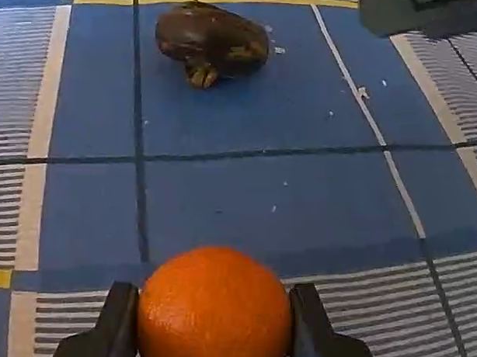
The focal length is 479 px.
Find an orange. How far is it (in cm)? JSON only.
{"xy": [213, 326], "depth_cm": 9.7}
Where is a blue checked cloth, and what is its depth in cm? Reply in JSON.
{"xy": [448, 175], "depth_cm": 17.7}
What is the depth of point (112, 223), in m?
0.15
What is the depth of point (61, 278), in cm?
13.6
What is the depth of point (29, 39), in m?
0.21
